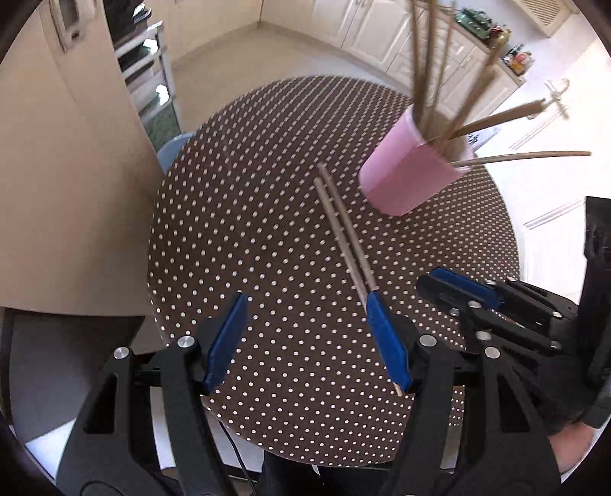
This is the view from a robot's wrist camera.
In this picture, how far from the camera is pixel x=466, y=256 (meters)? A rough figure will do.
0.26 m
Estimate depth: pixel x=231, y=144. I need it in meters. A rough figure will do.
0.23 m
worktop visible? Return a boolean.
true
